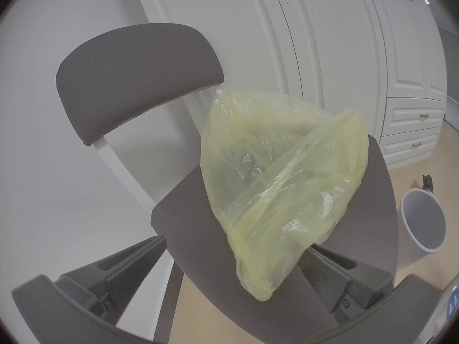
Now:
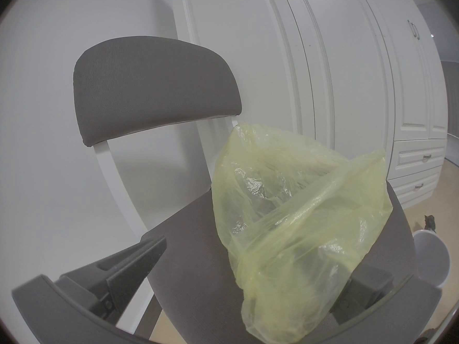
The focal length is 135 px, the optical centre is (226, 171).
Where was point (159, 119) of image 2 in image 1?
[144, 105]
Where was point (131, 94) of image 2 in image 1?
[114, 89]
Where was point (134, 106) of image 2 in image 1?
[119, 99]
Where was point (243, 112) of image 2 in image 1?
[226, 79]
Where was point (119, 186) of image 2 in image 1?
[124, 172]
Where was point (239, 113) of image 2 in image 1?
[222, 81]
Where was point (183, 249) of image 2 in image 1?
[186, 212]
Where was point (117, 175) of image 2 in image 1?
[120, 162]
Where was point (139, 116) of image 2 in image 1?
[127, 107]
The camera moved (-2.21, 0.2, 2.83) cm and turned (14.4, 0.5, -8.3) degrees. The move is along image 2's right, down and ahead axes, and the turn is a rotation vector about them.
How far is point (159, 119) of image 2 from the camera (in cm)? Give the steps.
Match in image 1: (144, 105)
Lens distortion: too large to triangulate
Depth ≈ 20.6 cm
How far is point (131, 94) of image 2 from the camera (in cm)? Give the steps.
Match in image 1: (114, 89)
Lens distortion: too large to triangulate
Depth ≈ 16.6 cm
